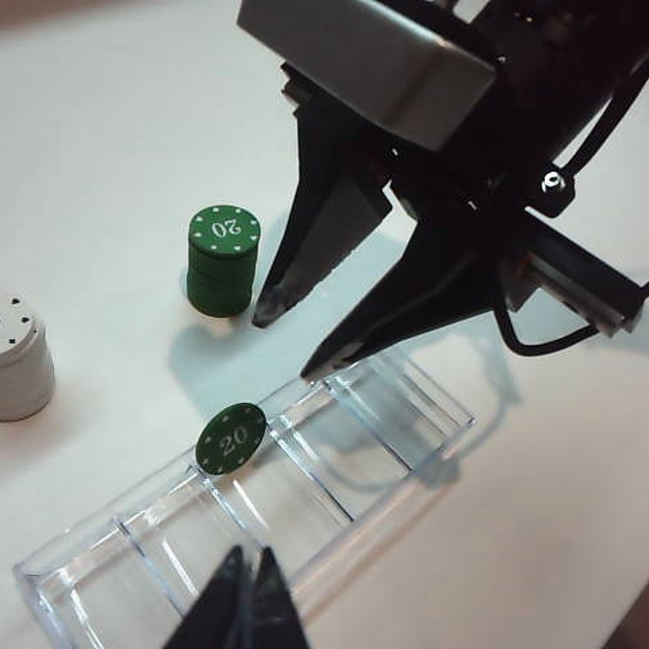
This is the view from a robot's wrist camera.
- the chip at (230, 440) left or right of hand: left
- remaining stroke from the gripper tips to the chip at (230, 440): 6.2 in
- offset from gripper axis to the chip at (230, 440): 1.1 in left, 4.1 in down
